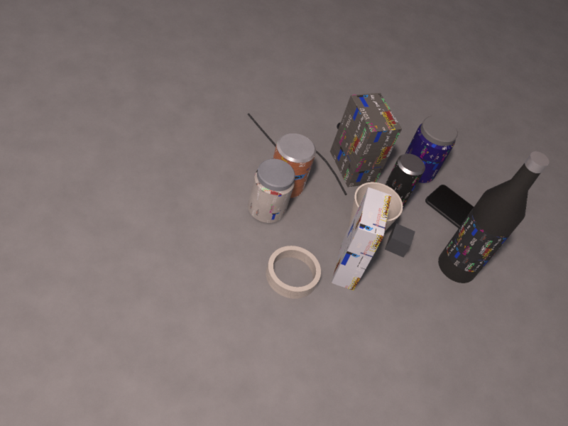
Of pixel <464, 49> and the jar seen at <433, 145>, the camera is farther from pixel <464, 49>.
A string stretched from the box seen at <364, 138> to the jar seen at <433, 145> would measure 153 mm.
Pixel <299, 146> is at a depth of 1101 mm.
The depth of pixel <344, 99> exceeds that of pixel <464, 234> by 336 mm.
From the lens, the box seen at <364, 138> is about 1120 mm away.
